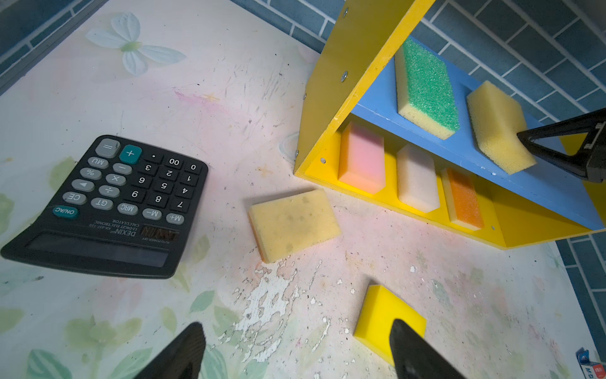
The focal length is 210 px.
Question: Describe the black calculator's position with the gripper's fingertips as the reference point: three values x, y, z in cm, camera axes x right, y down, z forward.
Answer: (-17.2, -3.4, 10.7)

